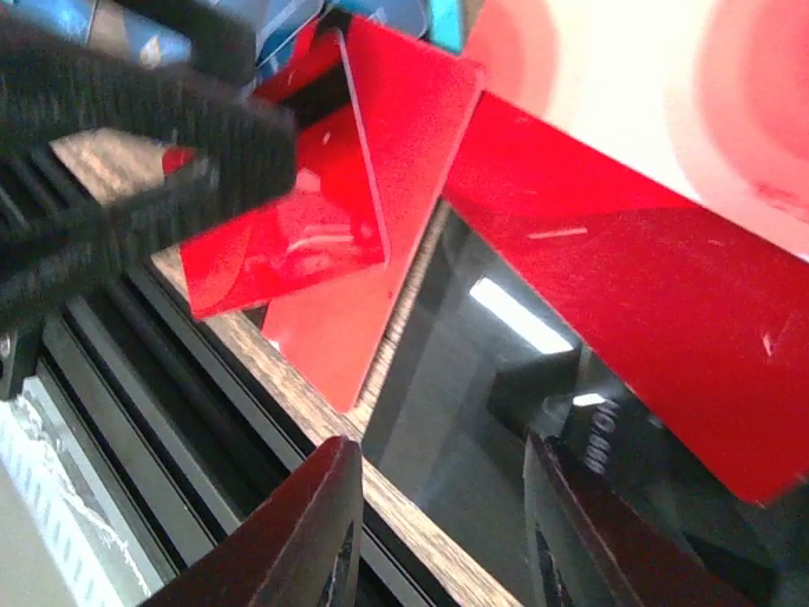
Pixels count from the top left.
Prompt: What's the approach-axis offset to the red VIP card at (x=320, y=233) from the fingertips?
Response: Still 0.047 m.

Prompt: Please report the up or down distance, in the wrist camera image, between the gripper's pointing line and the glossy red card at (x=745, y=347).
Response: Just 0.028 m up.

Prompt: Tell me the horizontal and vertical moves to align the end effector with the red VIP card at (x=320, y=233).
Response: 0.029 m left and 0.026 m up to line up with the red VIP card at (x=320, y=233).

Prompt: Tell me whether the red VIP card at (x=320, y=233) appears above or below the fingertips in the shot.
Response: In the shot, the red VIP card at (x=320, y=233) is above the fingertips.

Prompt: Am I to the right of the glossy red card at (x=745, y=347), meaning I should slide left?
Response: no

